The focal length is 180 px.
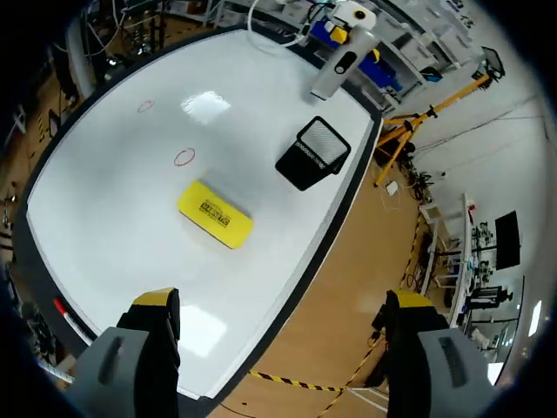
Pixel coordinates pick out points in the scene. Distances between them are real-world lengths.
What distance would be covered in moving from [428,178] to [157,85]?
3.00 metres

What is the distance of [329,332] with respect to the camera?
3.750ft

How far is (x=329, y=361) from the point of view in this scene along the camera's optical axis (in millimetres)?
1089

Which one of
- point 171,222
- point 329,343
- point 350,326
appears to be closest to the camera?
point 171,222

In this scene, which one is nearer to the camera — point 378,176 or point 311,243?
point 311,243

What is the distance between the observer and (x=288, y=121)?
1.177 feet

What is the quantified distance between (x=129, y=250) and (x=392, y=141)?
2.21m

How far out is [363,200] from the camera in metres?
1.51

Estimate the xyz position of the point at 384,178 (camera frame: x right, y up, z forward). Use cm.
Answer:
(107.7, 36.4, 171.8)

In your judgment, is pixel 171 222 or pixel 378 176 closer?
pixel 171 222

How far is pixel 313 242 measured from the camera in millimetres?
321

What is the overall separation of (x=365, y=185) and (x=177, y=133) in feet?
5.31

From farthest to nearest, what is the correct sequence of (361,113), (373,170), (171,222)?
1. (373,170)
2. (361,113)
3. (171,222)

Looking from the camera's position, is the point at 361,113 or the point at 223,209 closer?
the point at 223,209

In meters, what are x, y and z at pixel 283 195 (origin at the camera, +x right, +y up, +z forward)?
(0.001, 0.031, 0.316)

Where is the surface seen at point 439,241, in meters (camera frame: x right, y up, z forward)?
(2.623, -0.475, 2.202)

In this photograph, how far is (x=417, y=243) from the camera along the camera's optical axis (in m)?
1.81

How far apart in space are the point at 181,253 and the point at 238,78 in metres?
0.39

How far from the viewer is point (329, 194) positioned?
0.36 m

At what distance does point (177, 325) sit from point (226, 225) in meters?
0.18

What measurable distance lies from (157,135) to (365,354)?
2.07 metres

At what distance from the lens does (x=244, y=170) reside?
297 millimetres

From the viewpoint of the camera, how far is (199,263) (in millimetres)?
240
